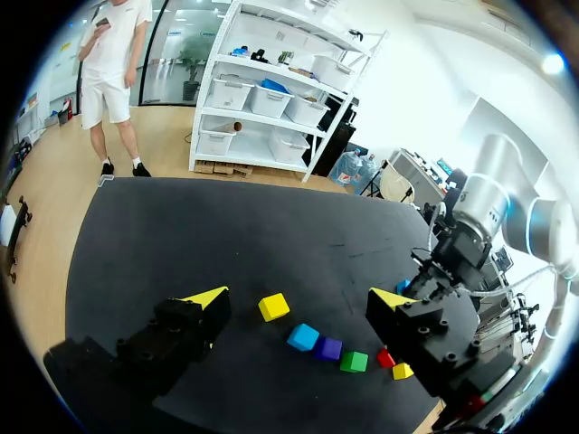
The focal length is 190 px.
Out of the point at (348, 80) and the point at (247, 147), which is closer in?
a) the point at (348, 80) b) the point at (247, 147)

a

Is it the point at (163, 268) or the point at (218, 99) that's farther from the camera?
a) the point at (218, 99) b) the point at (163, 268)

a

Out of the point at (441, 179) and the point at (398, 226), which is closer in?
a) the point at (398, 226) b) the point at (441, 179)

a

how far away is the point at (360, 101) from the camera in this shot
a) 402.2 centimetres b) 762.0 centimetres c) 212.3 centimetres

c

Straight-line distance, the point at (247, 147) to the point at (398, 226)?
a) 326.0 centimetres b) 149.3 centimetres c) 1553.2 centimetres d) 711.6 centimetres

b

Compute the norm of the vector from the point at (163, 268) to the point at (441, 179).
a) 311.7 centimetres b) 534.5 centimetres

a

